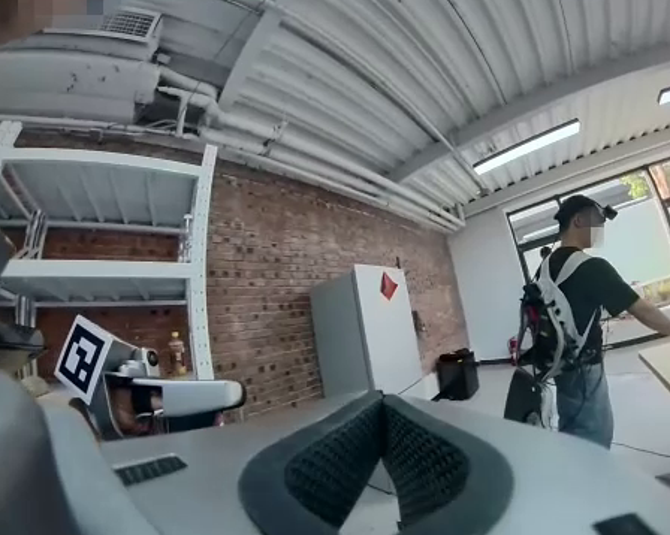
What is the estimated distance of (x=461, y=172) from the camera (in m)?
2.55

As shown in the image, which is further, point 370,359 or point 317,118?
point 317,118

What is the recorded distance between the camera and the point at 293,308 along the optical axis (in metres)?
1.65

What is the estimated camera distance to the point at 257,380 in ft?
4.42

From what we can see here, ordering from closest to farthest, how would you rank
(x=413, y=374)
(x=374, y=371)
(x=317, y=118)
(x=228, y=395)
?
(x=228, y=395)
(x=374, y=371)
(x=413, y=374)
(x=317, y=118)

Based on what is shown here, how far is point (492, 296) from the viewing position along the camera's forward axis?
3001mm

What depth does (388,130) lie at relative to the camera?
6.309 feet

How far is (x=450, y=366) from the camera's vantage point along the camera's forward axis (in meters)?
2.21

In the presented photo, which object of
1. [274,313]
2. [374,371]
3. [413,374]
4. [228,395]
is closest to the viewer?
[228,395]

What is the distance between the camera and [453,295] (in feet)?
10.65

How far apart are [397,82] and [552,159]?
8.534ft

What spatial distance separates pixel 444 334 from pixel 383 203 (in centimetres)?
193.9

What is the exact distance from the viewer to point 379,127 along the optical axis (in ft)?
6.18

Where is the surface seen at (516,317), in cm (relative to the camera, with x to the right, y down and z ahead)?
(275.5, 76.2, 267.4)

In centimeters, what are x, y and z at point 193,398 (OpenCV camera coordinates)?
(-12.9, 11.0, 17.2)

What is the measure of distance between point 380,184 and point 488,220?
2.25 m

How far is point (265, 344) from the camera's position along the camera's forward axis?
57.09 inches

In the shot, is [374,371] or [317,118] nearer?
[374,371]

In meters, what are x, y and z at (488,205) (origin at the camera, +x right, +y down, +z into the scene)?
(2.440, -1.071, 3.056)

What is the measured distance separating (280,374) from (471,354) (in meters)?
2.19

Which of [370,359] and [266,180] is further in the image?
[266,180]

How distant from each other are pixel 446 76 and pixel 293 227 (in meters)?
1.71

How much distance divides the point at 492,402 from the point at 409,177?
8.635 ft
